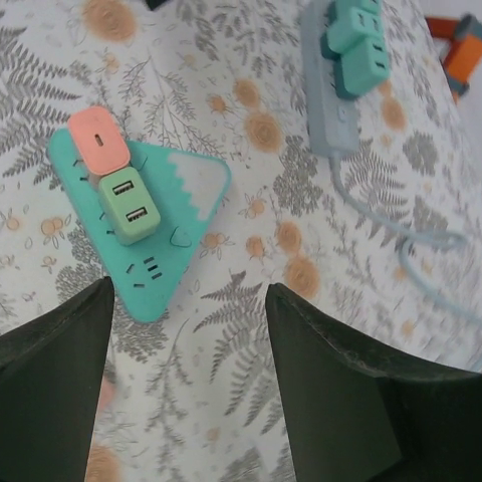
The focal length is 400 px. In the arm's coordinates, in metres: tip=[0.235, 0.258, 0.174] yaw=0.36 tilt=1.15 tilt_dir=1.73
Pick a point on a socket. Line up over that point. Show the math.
Socket: pixel (153, 283)
Where the gripper would land: (103, 312)
Gap right in the picture: about 0.027 m
Gap up in the picture: about 0.019 m
Picture right, in the arm's axes = (cos(yaw), sin(yaw)) = (cos(0.36), sin(0.36)) = (0.936, 0.352)
Picture up, in the arm's axes = (-sin(yaw), cos(yaw)) = (-0.352, 0.936)
Move = gap right * picture right + gap up * picture up = 0.027 * (0.936, 0.352) + 0.019 * (-0.352, 0.936) = (0.019, 0.027) m
New position = tip + move = (0.235, 0.258) + (0.019, 0.027) = (0.254, 0.285) m
Distance to move = sqrt(0.019^2 + 0.027^2) = 0.033 m
Lined up to begin with (within 0.02 m)? 0.033 >= 0.02, so no
